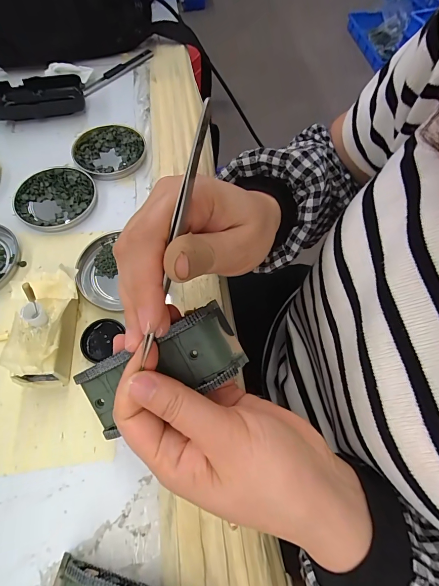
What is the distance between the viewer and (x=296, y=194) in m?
0.239

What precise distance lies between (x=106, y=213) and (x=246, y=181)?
147mm

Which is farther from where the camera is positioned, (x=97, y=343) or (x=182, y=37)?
(x=182, y=37)

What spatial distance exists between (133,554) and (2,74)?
531 mm

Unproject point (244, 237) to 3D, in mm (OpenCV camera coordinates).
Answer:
(12, -31, 175)

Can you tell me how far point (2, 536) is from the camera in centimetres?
19.5

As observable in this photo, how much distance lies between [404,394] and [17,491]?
239 mm

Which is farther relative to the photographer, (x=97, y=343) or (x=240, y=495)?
(x=97, y=343)

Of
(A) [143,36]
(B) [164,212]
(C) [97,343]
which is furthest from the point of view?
(A) [143,36]

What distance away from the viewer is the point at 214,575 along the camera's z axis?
7.74 inches

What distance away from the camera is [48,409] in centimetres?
22.7

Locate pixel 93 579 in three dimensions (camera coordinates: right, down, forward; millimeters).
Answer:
(-69, 154, 177)

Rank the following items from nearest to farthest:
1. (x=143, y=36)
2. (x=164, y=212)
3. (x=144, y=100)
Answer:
(x=164, y=212)
(x=144, y=100)
(x=143, y=36)

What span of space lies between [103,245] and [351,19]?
2.529 meters

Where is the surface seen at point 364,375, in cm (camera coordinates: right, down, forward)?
(8.2, 4.7, 19.8)

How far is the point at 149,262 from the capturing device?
143 millimetres

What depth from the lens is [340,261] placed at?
8.91 inches

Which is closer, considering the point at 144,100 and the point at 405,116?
the point at 405,116

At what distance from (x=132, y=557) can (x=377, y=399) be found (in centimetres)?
17.1

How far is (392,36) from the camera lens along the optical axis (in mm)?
1916

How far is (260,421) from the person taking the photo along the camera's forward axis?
16.6 cm

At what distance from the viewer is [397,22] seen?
1957mm

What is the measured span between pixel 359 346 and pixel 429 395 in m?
0.043
